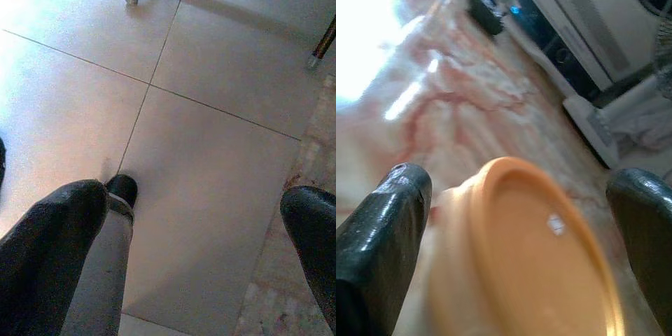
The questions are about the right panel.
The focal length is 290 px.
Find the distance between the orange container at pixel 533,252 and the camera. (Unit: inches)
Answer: 6.2 inches
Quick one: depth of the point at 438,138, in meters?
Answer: 0.238 meters
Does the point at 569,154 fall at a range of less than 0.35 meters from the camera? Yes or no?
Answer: no
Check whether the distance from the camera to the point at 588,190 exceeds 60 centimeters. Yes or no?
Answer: no
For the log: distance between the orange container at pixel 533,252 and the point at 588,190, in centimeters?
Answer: 35.1 centimeters
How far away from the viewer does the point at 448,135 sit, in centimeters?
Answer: 25.1 centimeters
